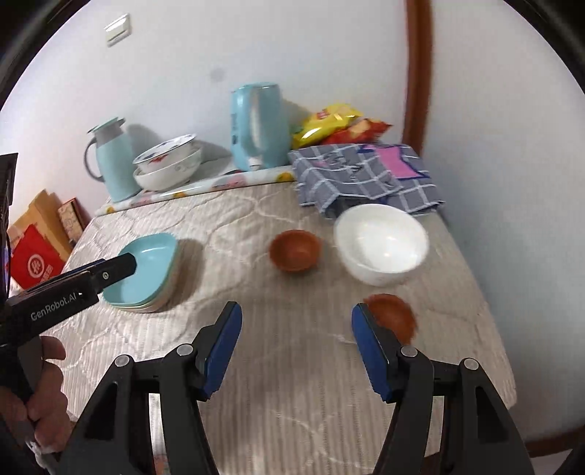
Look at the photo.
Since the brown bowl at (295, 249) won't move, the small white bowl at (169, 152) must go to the right in the image to meet it.
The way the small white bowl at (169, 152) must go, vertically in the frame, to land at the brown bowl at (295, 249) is down.
